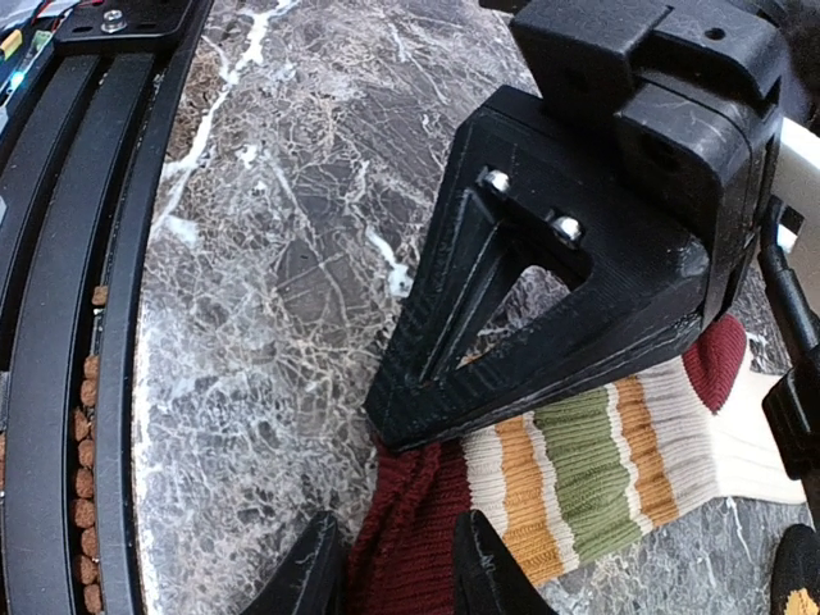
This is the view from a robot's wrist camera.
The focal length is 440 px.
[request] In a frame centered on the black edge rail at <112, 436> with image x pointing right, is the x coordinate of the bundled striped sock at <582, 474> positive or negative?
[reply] positive
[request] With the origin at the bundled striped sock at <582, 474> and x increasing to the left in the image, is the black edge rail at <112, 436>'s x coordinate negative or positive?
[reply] positive
